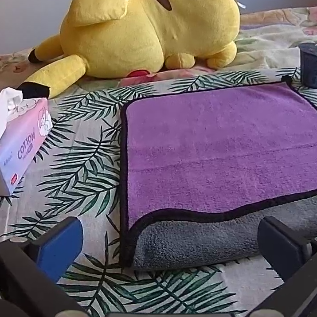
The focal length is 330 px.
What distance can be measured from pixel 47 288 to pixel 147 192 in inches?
10.41

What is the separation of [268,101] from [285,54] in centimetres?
29.2

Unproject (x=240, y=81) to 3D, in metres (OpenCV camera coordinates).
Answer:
(0.142, -0.133, 0.548)

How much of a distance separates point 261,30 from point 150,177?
2.203 feet

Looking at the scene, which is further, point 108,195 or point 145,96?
point 145,96

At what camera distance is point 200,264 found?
0.26 meters

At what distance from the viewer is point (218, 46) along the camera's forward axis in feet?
2.16

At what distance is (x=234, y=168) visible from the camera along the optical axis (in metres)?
0.35

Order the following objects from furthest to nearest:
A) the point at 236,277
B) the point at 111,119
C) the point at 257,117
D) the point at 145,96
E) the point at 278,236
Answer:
the point at 145,96, the point at 111,119, the point at 257,117, the point at 236,277, the point at 278,236

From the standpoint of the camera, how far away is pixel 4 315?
0.194 ft

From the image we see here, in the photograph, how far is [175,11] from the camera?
616 mm

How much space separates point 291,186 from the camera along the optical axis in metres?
0.32

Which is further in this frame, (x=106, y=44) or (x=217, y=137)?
(x=106, y=44)

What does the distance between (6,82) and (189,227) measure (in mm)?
619

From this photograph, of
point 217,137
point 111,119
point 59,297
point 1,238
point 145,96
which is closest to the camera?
point 59,297

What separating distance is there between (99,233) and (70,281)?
2.25 inches

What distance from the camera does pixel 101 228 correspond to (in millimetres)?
305

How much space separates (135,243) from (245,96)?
1.086ft

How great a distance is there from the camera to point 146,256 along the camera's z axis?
250 millimetres

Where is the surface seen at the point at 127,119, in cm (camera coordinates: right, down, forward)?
(-4.4, -5.5, 46.3)

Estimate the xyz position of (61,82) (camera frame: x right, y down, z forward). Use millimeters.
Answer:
(-178, -137, 576)

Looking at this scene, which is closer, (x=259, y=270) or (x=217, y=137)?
(x=259, y=270)

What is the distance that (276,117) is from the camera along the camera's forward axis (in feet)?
1.42
